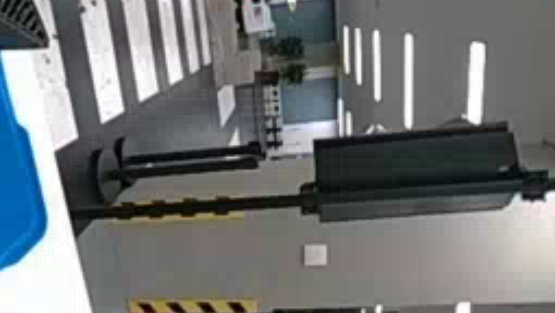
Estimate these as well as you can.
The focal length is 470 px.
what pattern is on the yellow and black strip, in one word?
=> stripes
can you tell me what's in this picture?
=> it's a sideways view of a big indoor space with a dark boxy thing on a pole, bright ceiling lights, white bands on the grey floor and a blue and white shape at the edge.
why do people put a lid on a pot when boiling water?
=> it keeps the heat in so the water boils faster.
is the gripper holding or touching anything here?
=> no, i can't see a gripper holding or touching anything.
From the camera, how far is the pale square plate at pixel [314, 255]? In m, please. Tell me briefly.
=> Somewhere near 2.66 m.
